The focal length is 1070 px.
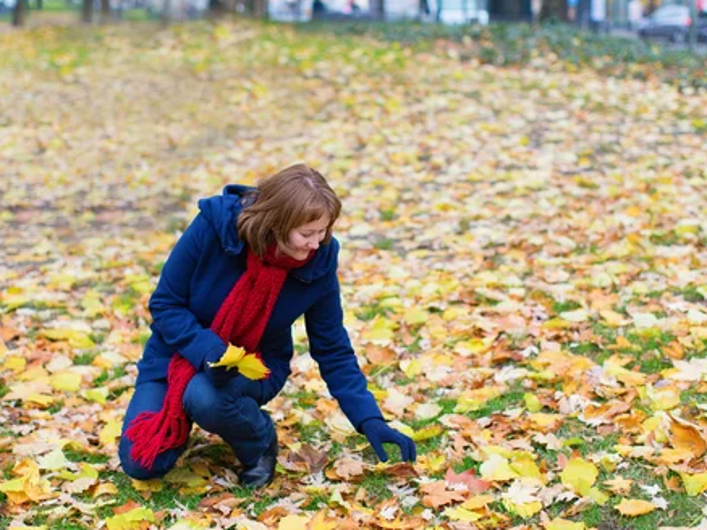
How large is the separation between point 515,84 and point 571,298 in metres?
7.57

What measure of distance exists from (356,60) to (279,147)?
15.9 feet

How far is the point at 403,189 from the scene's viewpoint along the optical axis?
8.73 m

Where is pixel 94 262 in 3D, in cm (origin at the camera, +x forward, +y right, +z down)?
(715, -173, -2)

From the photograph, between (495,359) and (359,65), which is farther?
(359,65)

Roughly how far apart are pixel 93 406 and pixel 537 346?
204 centimetres

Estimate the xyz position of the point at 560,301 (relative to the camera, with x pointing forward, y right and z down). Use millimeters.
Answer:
(5655, 1088, 191)

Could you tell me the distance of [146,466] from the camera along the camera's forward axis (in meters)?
3.67

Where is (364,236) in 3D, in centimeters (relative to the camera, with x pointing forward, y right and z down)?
(754, 8, -20)

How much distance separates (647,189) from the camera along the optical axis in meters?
8.05

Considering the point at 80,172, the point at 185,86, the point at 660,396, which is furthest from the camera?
the point at 185,86

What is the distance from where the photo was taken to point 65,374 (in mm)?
4900

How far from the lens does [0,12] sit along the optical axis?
46112mm

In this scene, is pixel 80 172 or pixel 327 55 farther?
pixel 327 55

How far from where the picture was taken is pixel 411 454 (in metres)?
3.65

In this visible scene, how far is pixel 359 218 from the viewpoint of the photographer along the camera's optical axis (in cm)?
801

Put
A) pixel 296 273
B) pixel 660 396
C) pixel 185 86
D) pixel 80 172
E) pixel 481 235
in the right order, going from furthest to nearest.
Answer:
pixel 185 86, pixel 80 172, pixel 481 235, pixel 660 396, pixel 296 273

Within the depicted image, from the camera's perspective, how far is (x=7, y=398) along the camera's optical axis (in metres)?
4.63

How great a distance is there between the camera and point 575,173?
878 cm

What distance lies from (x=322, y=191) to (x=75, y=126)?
31.6ft

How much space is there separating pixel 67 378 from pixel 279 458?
4.33 feet

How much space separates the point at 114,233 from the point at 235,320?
4.66m

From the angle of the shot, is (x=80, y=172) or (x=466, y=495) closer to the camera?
(x=466, y=495)
